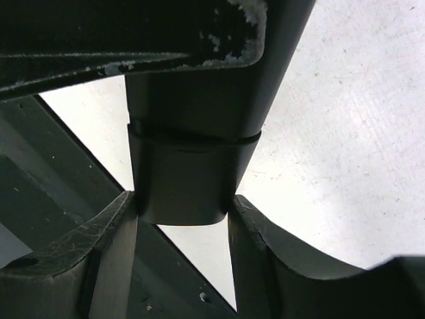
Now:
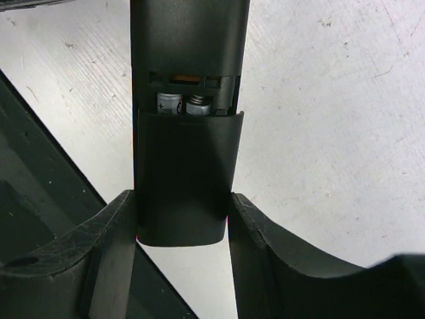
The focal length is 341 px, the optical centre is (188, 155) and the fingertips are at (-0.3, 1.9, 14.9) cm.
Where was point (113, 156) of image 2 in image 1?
[119, 130]
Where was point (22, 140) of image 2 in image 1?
[18, 113]
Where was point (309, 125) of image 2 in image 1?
[351, 95]
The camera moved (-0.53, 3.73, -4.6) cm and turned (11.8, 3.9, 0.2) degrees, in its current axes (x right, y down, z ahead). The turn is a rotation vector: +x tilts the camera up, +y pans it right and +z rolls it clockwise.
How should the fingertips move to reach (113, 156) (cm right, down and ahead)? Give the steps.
Match in image 1: (119, 130)
Lens distortion: small
Without the rotation = (119, 130) rotated by (-11.8, -3.9, -0.2) degrees = (94, 201)
Parallax in y = 201 − 156 = 45 px
Pixels from centre = 201 − 155 = 46 px
Depth = (focal length × move down − pixels from centre × move ahead) ÷ parallax = (341 × 3.73 − 46 × (-4.6)) ÷ 45 = (1271.93 − (-211.6)) ÷ 45 = 1483.53 ÷ 45 = 33.0 cm
Right of the camera = (x − centre x) × depth ÷ focal length = (113 − 188) × 33.0 ÷ 341 = -7.3 cm
Down from the camera = (y − centre y) × depth ÷ focal length = (156 − 155) × 33.0 ÷ 341 = 0.1 cm
Offset = (right, down, depth) − fingertips = (-7.3, 0.1, 33.0) − (-0.3, 1.9, 14.9) = (-7.0, -1.8, 18.1) cm
Between the fingers? no
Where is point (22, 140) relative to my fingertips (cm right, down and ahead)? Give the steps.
Match in image 1: (18, 113)
Lens distortion: small
Without the rotation = (18, 113) rotated by (-11.8, -3.9, -0.2) degrees = (-11, 184)
Parallax in y = 184 − 140 = 44 px
Pixels from centre = 184 − 155 = 29 px
Depth = (focal length × move down − pixels from centre × move ahead) ÷ parallax = (341 × 3.73 − 29 × (-4.6)) ÷ 44 = (1271.93 − (-133.4)) ÷ 44 = 1405.33 ÷ 44 = 31.9 cm
Right of the camera = (x − centre x) × depth ÷ focal length = (22 − 188) × 31.9 ÷ 341 = -15.5 cm
Down from the camera = (y − centre y) × depth ÷ focal length = (140 − 155) × 31.9 ÷ 341 = -1.4 cm
Offset = (right, down, depth) − fingertips = (-15.5, -1.4, 31.9) − (-0.3, 1.9, 14.9) = (-15.2, -3.3, 17.0) cm
Between the fingers? no
